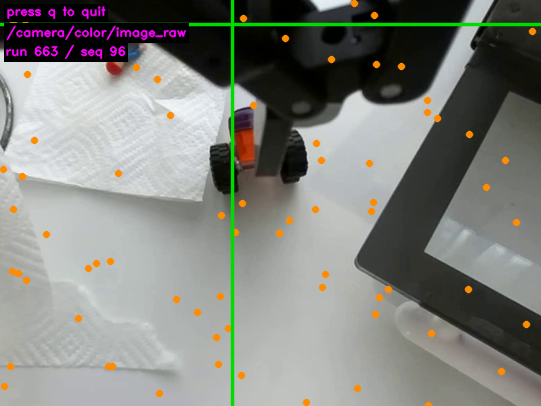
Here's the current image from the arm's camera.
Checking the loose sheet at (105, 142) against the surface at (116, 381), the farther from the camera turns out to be the loose sheet at (105, 142).
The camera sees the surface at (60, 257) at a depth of 32.2 cm.
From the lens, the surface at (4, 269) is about 28.0 cm away.
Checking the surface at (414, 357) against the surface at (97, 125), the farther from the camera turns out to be the surface at (97, 125).
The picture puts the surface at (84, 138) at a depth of 34.8 cm.
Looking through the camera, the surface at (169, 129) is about 34.1 cm away.
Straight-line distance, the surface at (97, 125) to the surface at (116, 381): 17.7 cm.
